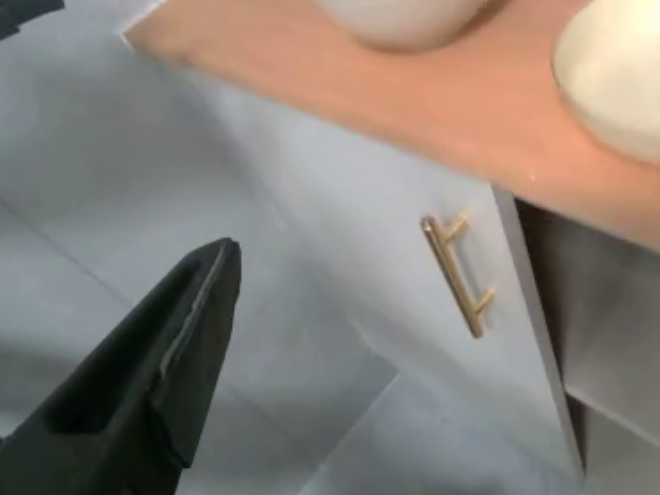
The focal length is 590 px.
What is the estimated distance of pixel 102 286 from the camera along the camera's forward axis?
30.48 inches

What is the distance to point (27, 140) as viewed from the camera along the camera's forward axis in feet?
2.183

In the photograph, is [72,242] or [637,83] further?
[72,242]

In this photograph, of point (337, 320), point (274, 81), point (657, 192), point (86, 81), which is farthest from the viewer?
point (337, 320)

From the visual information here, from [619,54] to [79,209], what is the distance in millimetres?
616

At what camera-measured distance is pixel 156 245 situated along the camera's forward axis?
31.23 inches

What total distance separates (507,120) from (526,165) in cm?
3.9

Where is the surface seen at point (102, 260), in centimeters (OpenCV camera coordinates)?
(-27.2, 1.7, 76.7)

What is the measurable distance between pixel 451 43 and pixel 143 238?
515 mm

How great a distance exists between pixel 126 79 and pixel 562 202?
22.10 inches

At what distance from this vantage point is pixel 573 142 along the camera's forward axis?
293 millimetres

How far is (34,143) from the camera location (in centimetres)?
67.1

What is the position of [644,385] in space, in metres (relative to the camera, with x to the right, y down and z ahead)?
(0.320, 0.140, 0.547)

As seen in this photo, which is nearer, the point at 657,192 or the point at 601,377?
the point at 657,192

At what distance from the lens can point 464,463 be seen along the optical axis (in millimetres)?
1005

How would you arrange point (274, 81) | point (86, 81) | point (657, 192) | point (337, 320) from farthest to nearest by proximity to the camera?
1. point (337, 320)
2. point (86, 81)
3. point (274, 81)
4. point (657, 192)

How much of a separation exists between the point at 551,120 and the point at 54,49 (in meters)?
0.536

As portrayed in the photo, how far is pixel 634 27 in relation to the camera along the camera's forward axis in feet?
1.010

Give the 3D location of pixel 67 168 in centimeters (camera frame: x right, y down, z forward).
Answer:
(-28.3, -8.5, 70.0)

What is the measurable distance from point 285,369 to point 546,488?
0.479m

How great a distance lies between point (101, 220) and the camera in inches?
29.48

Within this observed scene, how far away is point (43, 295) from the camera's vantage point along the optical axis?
0.745 m

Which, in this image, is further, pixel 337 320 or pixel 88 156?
pixel 337 320
